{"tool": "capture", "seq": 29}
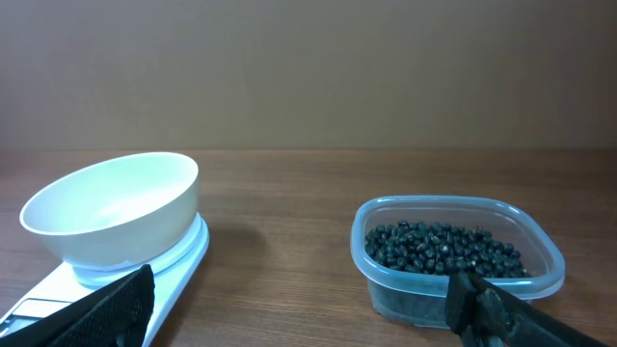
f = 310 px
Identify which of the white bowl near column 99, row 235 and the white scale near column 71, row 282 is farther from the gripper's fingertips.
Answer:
the white scale
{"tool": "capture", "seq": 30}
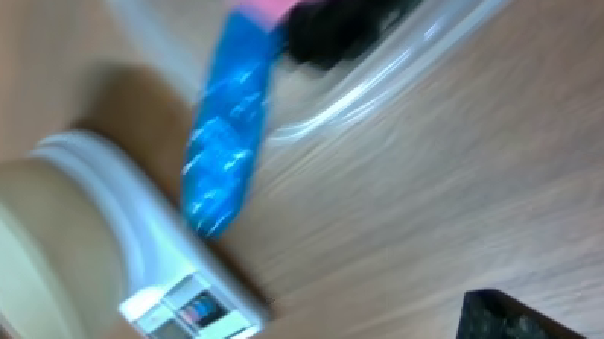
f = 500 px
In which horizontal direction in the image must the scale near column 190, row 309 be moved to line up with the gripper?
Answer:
right
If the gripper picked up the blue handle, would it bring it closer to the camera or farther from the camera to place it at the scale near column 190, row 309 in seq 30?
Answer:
farther
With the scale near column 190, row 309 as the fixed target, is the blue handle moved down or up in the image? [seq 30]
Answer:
down
